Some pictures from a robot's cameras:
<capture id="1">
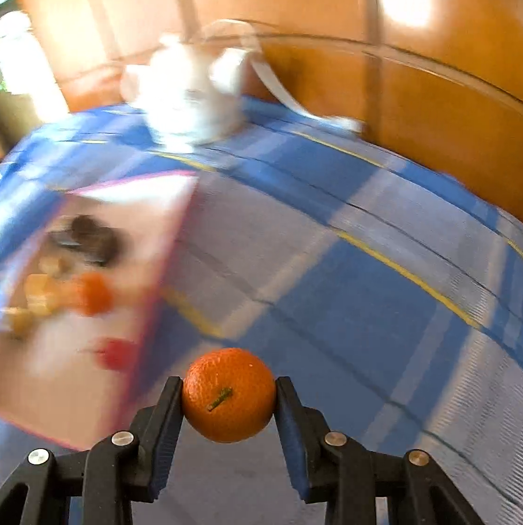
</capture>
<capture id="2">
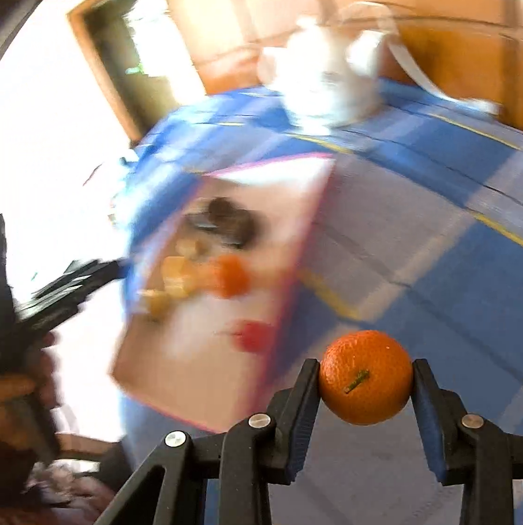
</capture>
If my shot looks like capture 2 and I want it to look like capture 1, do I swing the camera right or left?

right

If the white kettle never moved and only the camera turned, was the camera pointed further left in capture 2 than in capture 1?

yes

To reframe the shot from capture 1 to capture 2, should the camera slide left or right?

left

